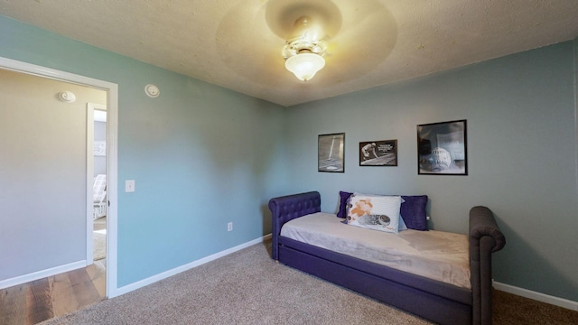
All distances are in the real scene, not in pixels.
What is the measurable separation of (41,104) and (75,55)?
1216 mm

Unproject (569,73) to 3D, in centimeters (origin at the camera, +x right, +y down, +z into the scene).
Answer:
(246, -78, 191)

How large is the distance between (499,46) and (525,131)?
0.84 metres

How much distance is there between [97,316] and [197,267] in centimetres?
99

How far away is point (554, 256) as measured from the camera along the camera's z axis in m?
1.97

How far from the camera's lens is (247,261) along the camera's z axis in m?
2.87

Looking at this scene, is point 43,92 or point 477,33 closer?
point 477,33

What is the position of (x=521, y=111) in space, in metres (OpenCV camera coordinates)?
(2.24, -0.49, 2.10)

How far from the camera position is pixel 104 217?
508cm

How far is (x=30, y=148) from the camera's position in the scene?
2471 mm

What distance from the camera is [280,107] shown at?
3.95 meters

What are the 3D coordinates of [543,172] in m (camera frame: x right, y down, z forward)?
(2.35, 0.10, 2.01)

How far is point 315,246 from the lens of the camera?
8.13 ft

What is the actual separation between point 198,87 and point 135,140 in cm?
100

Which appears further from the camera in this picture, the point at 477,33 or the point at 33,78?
the point at 33,78

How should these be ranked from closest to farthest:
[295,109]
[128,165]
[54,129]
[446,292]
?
1. [446,292]
2. [128,165]
3. [54,129]
4. [295,109]

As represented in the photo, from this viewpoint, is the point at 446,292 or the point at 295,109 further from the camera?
the point at 295,109

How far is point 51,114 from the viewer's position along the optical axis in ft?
8.52

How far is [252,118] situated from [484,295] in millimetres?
3195

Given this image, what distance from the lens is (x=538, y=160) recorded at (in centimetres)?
203

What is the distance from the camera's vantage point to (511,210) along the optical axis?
84.1 inches

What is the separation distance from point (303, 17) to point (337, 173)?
7.51 feet

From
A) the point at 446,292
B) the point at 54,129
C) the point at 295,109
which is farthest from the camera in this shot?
the point at 295,109
